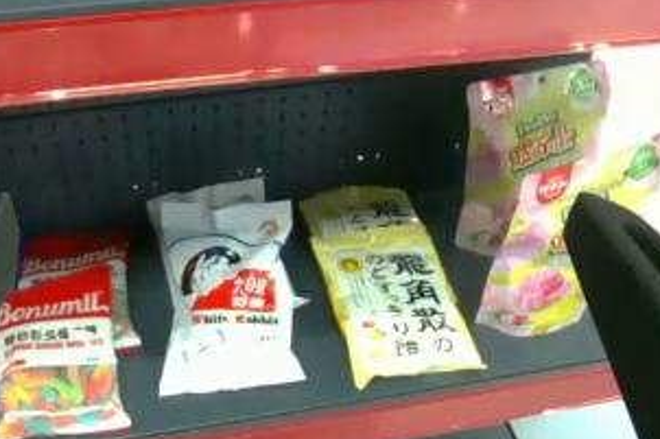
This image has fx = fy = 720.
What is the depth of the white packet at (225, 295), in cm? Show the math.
Real span ≈ 19.8 cm
Endpoints: (218, 209), (233, 390)
Apparent span = √((233 - 218)² + (390 - 209)²) = 182 px
Depth = focal length · real span / apparent span = 720 · 19.8 / 182 = 78.3 cm
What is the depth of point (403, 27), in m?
0.39
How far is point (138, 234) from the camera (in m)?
0.86
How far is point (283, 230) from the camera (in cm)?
78.9
